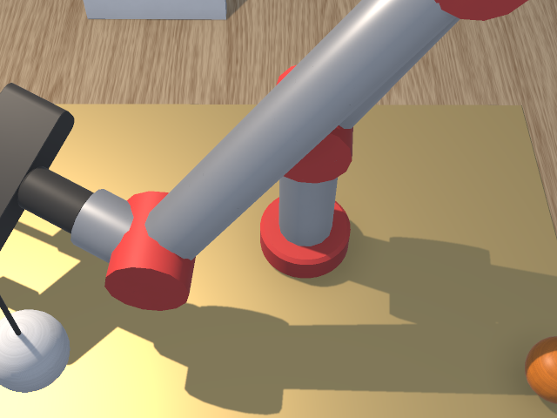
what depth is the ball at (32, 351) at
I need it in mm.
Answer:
About 507 mm
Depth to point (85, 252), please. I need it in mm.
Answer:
About 843 mm
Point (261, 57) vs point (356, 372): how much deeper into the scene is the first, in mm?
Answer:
About 1200 mm
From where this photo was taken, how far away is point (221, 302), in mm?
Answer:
About 808 mm
